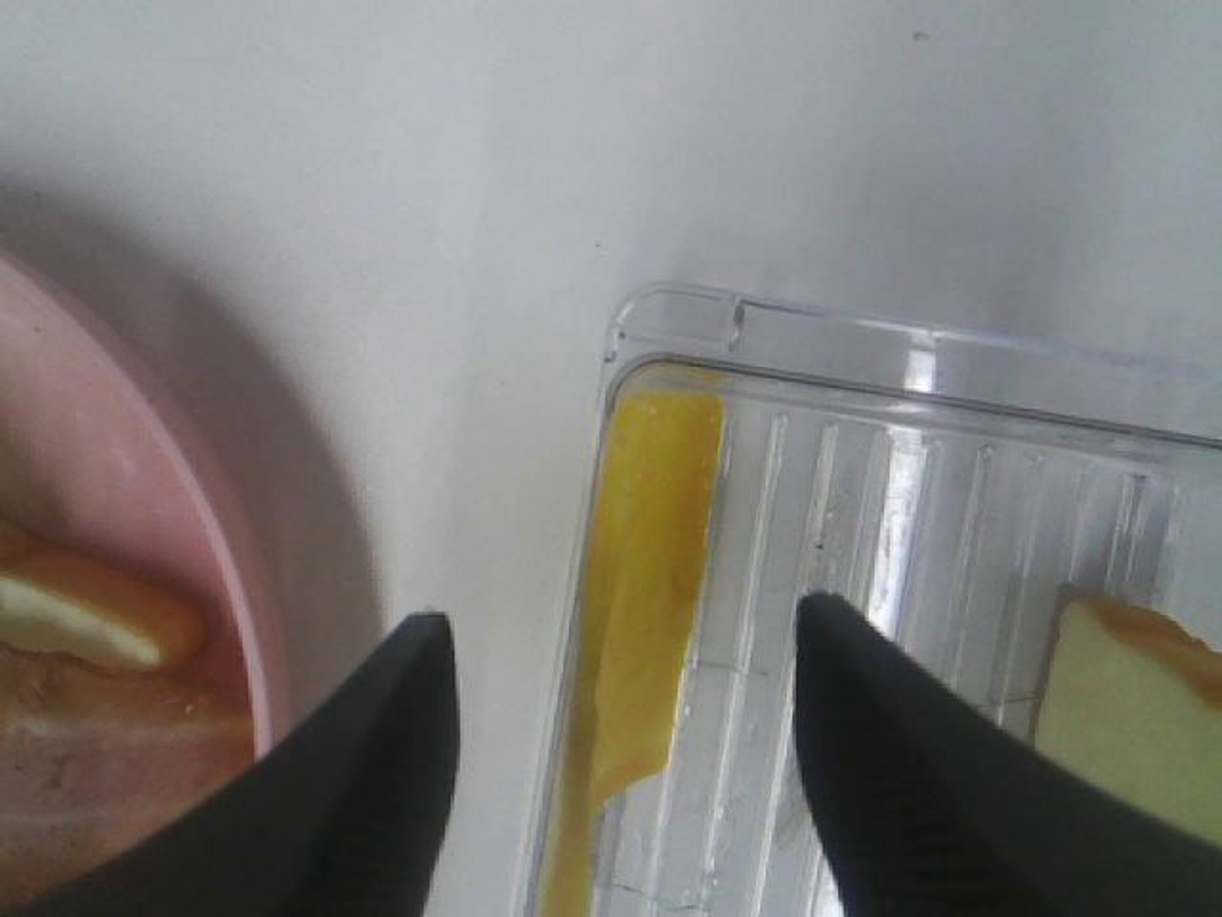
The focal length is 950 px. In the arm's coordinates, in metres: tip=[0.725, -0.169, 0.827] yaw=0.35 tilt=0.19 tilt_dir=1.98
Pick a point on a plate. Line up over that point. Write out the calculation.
Plate: at (107, 469)
Spot straight below the gripper: (607, 503)
Error right in the image: about -0.099 m
Error up in the image: about 0.008 m
Image right, in the arm's axes = (cos(yaw), sin(yaw)) = (cos(0.35), sin(0.35)) = (0.939, 0.343)
Image up, in the arm's axes = (-sin(yaw), cos(yaw)) = (-0.343, 0.939)
Move = error right * image right + error up * image up = -0.099 * (0.939, 0.343) + 0.008 * (-0.343, 0.939) = (-0.096, -0.026) m
Target = tip + move = (0.725, -0.169) + (-0.096, -0.026) = (0.629, -0.195) m
Length of the move = sqrt((-0.096)^2 + (-0.026)^2) = 0.099 m
Lined up before the move (within 0.02 m)? 0.099 >= 0.02, so no
